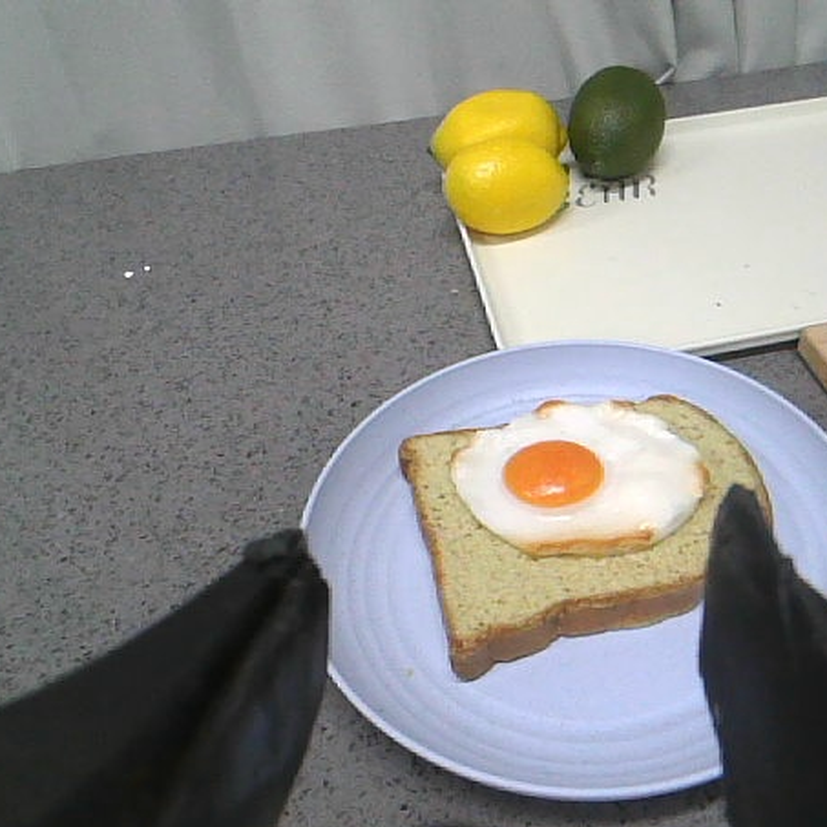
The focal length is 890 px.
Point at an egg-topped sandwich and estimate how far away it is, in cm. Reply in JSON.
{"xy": [565, 519], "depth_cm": 34.6}
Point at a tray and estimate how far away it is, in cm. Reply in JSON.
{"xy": [776, 219], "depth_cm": 57.1}
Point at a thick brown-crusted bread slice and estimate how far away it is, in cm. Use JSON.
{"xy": [508, 601], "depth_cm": 32.8}
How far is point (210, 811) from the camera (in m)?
0.080
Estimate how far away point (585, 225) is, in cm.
57.8
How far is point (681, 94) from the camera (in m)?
0.741
